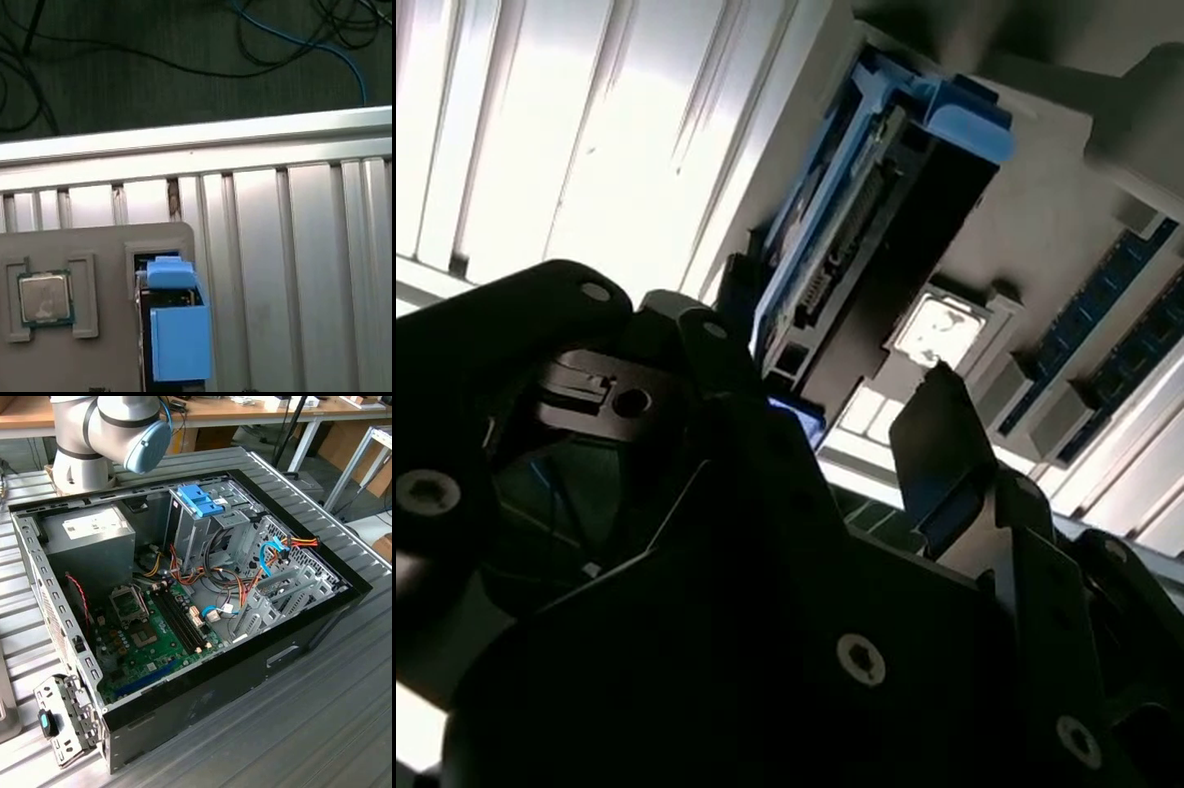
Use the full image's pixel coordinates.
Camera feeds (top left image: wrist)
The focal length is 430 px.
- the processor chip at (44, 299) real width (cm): 3.6
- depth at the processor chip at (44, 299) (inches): 11.4
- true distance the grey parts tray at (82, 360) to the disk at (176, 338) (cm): 17.1
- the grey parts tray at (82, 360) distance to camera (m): 0.302
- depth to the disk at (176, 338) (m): 0.149
